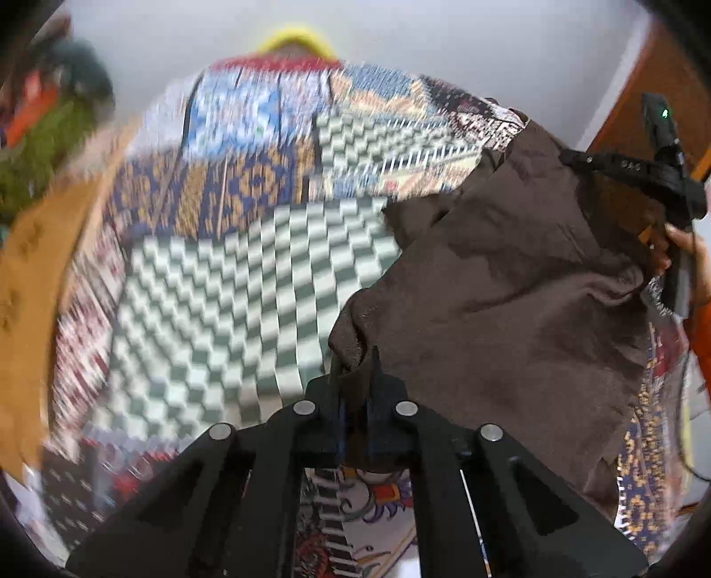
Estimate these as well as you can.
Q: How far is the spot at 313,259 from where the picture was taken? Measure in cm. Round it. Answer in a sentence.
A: The spot at 313,259 is at a depth of 19 centimeters.
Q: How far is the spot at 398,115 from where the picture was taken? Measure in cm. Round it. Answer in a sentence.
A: The spot at 398,115 is at a depth of 35 centimeters.
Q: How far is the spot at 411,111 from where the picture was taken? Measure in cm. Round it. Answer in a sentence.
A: The spot at 411,111 is at a depth of 37 centimeters.
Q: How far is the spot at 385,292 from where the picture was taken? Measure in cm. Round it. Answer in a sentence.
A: The spot at 385,292 is at a depth of 15 centimeters.
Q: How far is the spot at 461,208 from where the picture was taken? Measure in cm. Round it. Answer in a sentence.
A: The spot at 461,208 is at a depth of 19 centimeters.
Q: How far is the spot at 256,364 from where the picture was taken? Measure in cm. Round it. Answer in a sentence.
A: The spot at 256,364 is at a depth of 16 centimeters.
